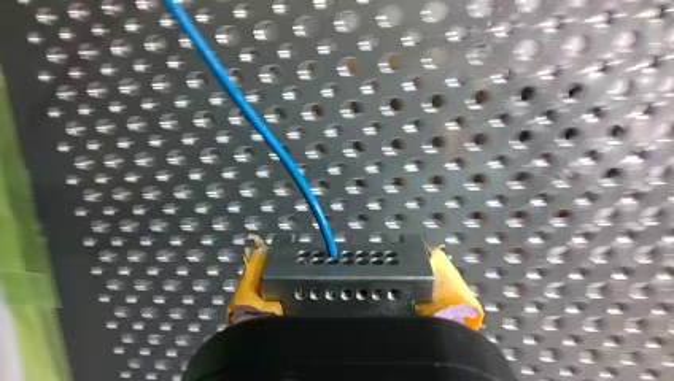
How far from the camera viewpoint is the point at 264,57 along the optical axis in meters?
0.237

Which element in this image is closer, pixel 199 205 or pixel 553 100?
pixel 553 100

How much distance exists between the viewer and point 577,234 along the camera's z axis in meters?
0.238

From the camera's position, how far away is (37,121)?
0.275 m

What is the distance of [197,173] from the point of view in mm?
269

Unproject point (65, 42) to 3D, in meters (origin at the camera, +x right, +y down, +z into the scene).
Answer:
(-0.145, -0.086, 0.255)

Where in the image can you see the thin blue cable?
(263, 134)

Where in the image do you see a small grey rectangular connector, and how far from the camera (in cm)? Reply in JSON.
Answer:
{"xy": [347, 275], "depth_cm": 11.9}

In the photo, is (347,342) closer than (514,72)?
Yes

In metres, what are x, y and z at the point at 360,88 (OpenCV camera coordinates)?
(0.010, -0.056, 0.233)

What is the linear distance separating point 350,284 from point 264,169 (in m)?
0.153

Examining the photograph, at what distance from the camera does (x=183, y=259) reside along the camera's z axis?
0.288m

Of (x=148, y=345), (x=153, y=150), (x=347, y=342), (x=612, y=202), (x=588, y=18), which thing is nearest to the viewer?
(x=347, y=342)

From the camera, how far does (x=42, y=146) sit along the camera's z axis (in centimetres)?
28.1

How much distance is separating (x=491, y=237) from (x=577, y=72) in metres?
0.088

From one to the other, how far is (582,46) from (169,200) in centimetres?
22.4

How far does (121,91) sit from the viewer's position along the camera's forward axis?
0.848 ft

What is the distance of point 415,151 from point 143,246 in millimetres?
173

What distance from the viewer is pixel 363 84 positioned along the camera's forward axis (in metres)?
0.233
